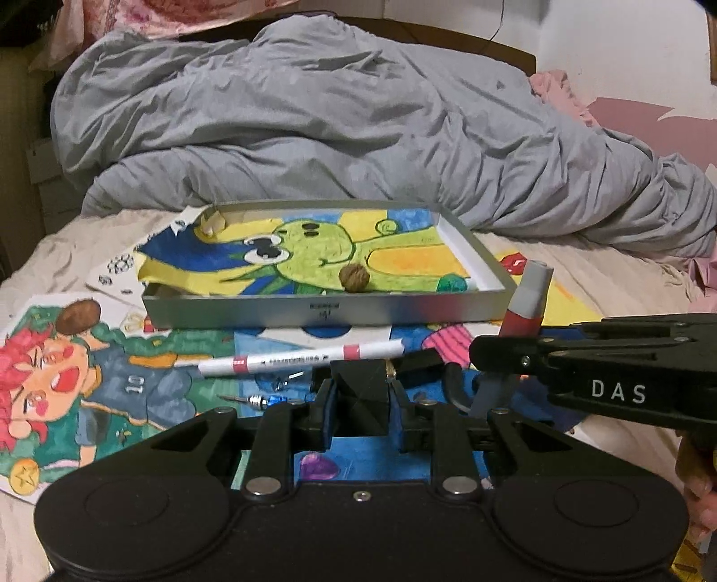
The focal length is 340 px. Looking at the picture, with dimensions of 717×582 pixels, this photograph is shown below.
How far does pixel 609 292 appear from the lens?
1.245 feet

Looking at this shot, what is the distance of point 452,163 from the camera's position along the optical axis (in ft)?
1.59

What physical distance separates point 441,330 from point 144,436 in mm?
262

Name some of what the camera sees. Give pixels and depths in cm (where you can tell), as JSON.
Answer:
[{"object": "small black block", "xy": [361, 394], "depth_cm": 14.0}, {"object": "white marker", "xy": [300, 358], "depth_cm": 23.6}, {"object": "blue screwdriver", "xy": [265, 400]}]

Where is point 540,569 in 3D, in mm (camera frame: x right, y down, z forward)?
(28, 41, 35)

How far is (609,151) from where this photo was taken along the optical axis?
1.503 ft

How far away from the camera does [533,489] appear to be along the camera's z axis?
2.07 inches

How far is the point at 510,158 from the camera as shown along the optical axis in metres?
0.49

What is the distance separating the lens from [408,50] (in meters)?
0.70

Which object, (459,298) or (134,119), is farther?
(134,119)

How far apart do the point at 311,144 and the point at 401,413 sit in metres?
0.49

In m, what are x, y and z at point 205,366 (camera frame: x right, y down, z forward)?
(-0.119, 0.044, 0.233)

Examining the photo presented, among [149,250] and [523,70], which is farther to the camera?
[523,70]

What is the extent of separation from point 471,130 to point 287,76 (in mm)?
345

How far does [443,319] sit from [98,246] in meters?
0.52

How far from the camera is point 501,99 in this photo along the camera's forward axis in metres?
0.55

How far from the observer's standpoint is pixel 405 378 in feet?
0.79
